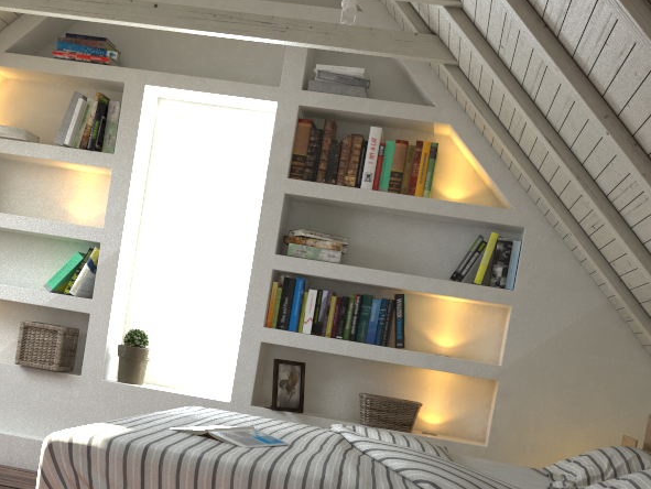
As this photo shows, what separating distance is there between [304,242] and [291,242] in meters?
0.06

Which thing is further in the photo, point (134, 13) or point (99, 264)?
point (99, 264)

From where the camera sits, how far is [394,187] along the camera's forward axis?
4268mm

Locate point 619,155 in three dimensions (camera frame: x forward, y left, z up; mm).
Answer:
(2522, -739, 217)

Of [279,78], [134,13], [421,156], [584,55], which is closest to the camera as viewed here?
[584,55]

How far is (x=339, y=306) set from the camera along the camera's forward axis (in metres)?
4.24

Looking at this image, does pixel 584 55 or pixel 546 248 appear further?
pixel 546 248

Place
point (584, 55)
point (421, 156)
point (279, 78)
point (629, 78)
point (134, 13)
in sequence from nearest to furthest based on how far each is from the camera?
point (629, 78), point (584, 55), point (134, 13), point (421, 156), point (279, 78)

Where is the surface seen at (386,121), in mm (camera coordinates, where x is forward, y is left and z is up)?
(4375, -263, 526)

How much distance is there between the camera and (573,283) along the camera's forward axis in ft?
13.5

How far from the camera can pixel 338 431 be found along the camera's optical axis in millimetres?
3339

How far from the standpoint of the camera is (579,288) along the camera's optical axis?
13.4 ft

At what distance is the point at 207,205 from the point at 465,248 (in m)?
1.25

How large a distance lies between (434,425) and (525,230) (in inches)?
37.0

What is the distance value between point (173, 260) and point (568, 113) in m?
2.36

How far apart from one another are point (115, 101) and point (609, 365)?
2443 mm

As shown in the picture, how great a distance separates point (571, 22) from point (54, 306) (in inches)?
110

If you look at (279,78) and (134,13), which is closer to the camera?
(134,13)

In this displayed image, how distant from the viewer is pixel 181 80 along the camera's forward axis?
440cm

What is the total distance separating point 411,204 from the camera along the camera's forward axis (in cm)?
422

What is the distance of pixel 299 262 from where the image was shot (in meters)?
4.25

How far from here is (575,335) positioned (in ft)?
13.4

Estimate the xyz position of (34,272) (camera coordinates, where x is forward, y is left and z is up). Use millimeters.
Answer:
(4596, 1380, -133)
